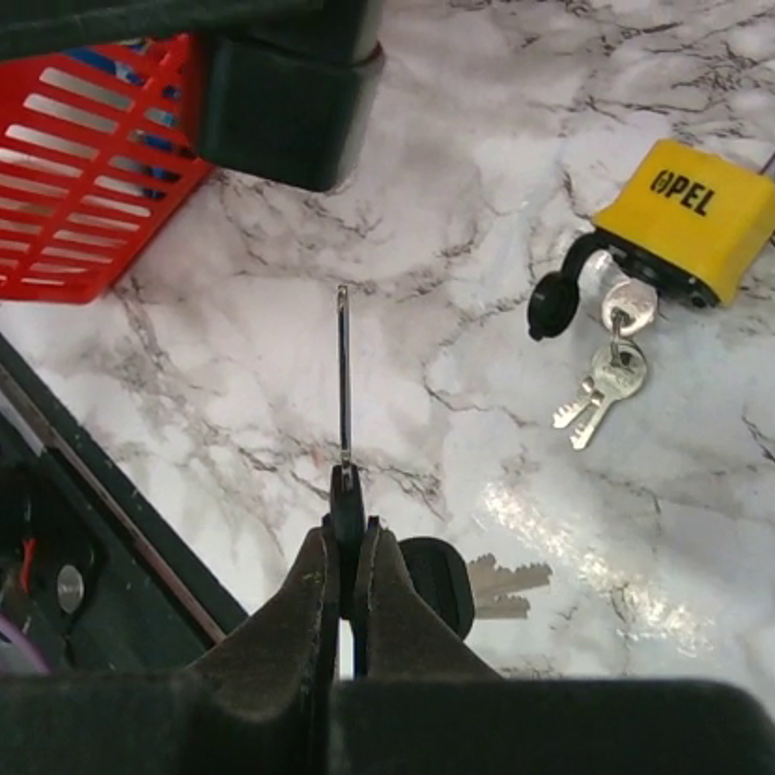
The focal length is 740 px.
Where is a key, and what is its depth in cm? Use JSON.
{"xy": [609, 383], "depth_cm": 25.6}
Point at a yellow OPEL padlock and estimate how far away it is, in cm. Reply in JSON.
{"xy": [695, 215], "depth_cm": 21.6}
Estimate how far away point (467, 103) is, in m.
0.303
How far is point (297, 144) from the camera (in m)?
0.098
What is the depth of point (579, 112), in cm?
27.1
